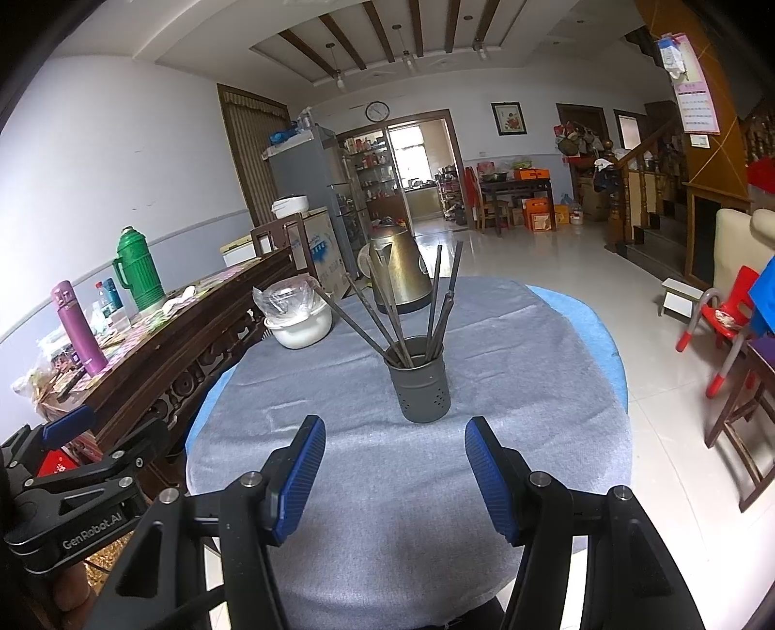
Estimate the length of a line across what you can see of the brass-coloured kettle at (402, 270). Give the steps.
Actual size ≈ 22.6 cm
Opposite edges: (380, 226), (421, 308)
Size in the image = √((421 - 380)² + (308 - 226)²) = 92 px
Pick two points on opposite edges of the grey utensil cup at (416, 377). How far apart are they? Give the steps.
Actual size ≈ 12.2 cm
Opposite edges: (411, 337), (423, 422)
Size in the image = √((423 - 411)² + (422 - 337)²) = 86 px
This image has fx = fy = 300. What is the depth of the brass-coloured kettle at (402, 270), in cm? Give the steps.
Depth = focal length × actual size / size in the image = 300 × 22.6 / 92 = 73.7 cm
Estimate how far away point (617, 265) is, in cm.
210.2
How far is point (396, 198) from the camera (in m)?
4.323
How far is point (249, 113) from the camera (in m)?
2.225
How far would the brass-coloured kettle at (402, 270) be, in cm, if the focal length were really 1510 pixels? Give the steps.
Depth = focal length × actual size / size in the image = 1510 × 22.6 / 92 = 370.9 cm
